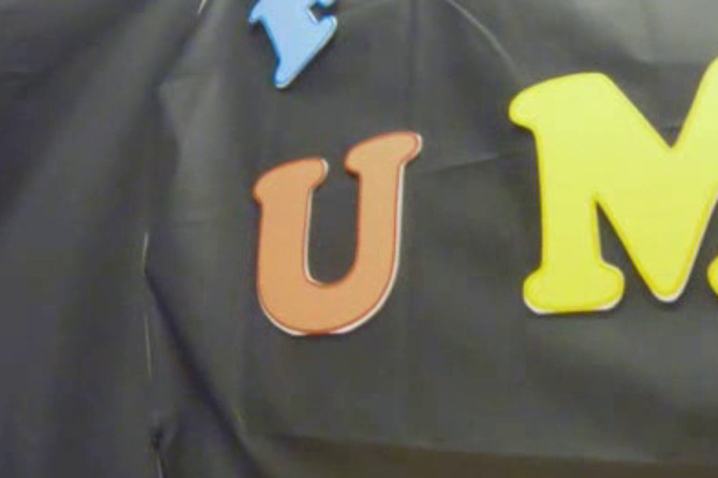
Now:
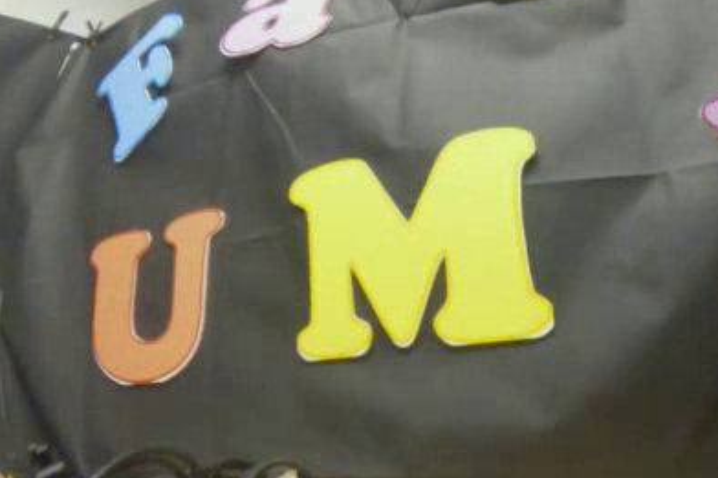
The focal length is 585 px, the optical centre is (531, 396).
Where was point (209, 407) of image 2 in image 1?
[405, 366]
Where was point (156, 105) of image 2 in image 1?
[323, 25]
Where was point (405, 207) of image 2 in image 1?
[667, 131]
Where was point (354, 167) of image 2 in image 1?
[594, 82]
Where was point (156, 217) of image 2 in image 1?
[334, 143]
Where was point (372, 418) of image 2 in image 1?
[620, 389]
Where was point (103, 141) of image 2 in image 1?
[260, 68]
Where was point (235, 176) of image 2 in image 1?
[432, 96]
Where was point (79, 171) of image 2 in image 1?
[235, 101]
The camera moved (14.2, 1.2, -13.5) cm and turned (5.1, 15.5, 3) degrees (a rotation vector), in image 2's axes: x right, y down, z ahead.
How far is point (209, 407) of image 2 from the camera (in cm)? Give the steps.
Same point in image 1: (405, 366)
Lens distortion: too large to triangulate
Depth ≈ 78.8 cm
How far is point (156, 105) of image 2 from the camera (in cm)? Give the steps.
Same point in image 1: (323, 25)
Lens distortion: too large to triangulate
Depth ≈ 84.8 cm
